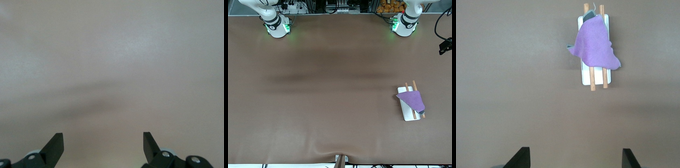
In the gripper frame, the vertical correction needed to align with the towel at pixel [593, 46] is 18.1cm up.
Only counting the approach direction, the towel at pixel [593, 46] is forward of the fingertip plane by 29.7cm.
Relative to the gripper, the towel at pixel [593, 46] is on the right.
